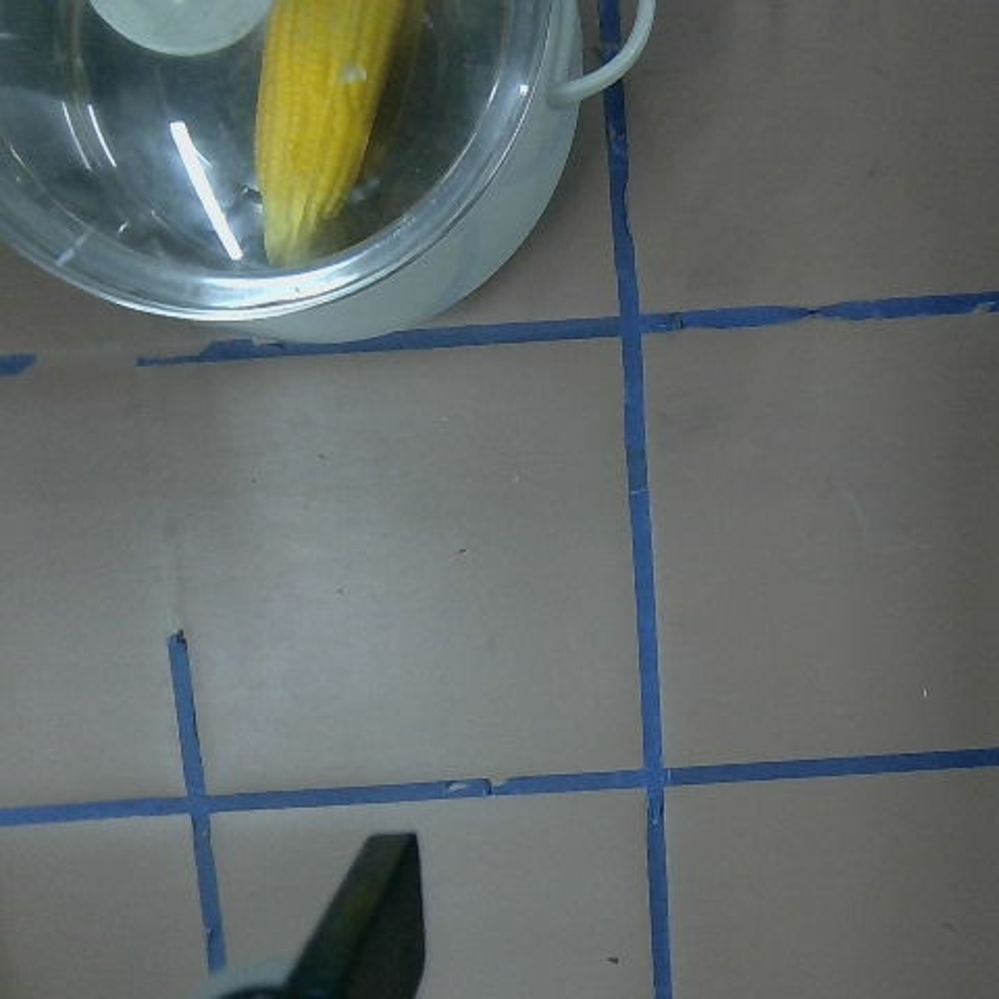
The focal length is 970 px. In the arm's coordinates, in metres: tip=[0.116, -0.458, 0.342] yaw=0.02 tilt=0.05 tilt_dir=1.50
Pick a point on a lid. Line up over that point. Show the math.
Lid: pixel (113, 113)
Where the gripper would land: (660, 573)
Gap right in the image ≈ -0.214 m
Gap up in the image ≈ 0.203 m
Image right, in the arm's axes = (cos(yaw), sin(yaw)) = (cos(0.02), sin(0.02)) = (1.000, 0.020)
Image up, in the arm's axes = (-sin(yaw), cos(yaw)) = (-0.020, 1.000)
Move = gap right × image right + gap up × image up = -0.214 × (1.000, 0.020) + 0.203 × (-0.020, 1.000) = (-0.218, 0.199) m
Target = tip + move = (0.116, -0.458) + (-0.218, 0.199) = (-0.102, -0.259) m
Distance to move = √((-0.218)² + 0.199²) = 0.295 m
Lined up already (within 0.02 m)? 0.295 ≥ 0.02, so no
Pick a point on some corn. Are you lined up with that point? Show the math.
Corn: pixel (329, 46)
Where the gripper would land: (660, 573)
Gap right in the image ≈ -0.124 m
Gap up in the image ≈ 0.223 m
Image right, in the arm's axes = (cos(yaw), sin(yaw)) = (cos(0.02), sin(0.02)) = (1.000, 0.020)
Image up, in the arm's axes = (-sin(yaw), cos(yaw)) = (-0.020, 1.000)
Move = gap right × image right + gap up × image up = -0.124 × (1.000, 0.020) + 0.223 × (-0.020, 1.000) = (-0.128, 0.221) m
Target = tip + move = (0.116, -0.458) + (-0.128, 0.221) = (-0.012, -0.237) m
Distance to move = √((-0.128)² + 0.221²) = 0.255 m
Lined up (within 0.02 m)? 0.255 ≥ 0.02, so no
